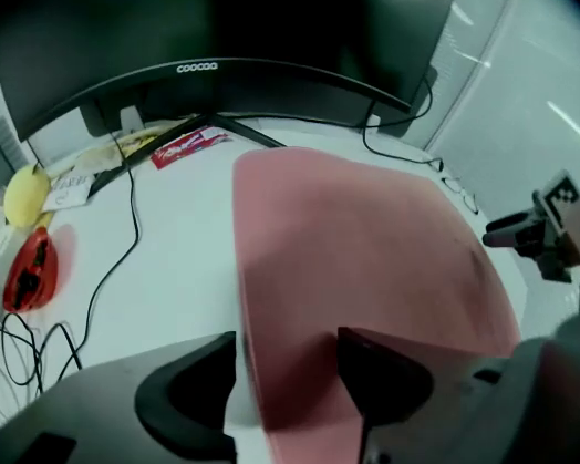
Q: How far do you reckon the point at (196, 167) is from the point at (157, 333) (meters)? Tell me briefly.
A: Estimated: 0.188 meters.
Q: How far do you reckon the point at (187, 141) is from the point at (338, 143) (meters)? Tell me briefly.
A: Estimated: 0.268 meters.
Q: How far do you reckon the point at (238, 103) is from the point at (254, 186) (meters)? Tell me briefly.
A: Estimated: 0.233 meters.
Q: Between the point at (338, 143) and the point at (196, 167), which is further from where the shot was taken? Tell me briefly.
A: It's the point at (338, 143).
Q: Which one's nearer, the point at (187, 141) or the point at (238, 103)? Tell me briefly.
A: The point at (187, 141).
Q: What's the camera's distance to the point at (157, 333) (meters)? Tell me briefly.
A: About 0.083 meters.
